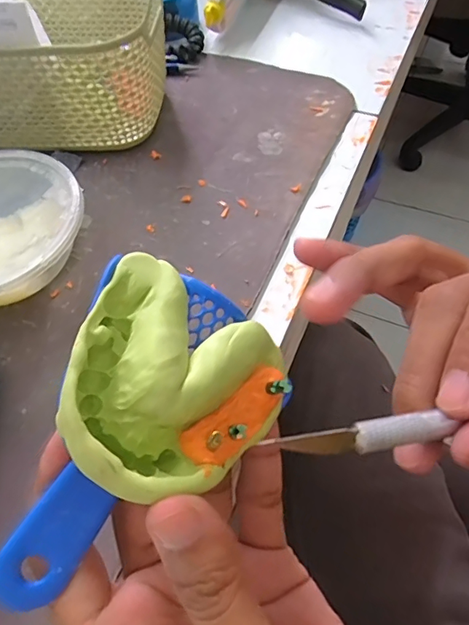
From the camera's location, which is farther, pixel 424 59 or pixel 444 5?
pixel 424 59

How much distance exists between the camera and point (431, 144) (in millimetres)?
1362

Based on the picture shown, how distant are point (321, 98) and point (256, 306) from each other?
196mm

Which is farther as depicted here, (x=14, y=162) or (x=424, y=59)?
(x=424, y=59)

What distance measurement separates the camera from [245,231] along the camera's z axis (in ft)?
0.947

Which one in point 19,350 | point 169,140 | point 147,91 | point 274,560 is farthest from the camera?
point 169,140

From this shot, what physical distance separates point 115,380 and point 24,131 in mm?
252

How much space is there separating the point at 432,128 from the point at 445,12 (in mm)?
371

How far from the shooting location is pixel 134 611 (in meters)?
0.149

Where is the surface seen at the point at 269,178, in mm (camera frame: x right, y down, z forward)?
(23, -91, 313)

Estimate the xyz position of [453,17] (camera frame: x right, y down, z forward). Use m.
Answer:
(0.497, -0.672, 1.047)

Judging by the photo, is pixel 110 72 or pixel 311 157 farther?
pixel 311 157

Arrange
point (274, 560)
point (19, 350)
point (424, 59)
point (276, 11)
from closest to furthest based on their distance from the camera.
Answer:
point (274, 560), point (19, 350), point (276, 11), point (424, 59)

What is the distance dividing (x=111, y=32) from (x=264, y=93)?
0.431 feet

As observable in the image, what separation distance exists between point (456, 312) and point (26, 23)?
27.3 cm

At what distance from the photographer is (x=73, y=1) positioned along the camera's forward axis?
0.337m

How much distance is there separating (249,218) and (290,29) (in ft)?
0.815

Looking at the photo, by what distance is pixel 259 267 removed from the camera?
0.892 feet

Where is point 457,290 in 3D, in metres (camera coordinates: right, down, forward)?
(0.067, -0.007, 0.146)

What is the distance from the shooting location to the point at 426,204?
1320 mm

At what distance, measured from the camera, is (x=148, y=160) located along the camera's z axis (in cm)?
32.8

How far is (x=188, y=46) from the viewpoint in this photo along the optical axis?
0.386 m

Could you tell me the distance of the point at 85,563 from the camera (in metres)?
0.152
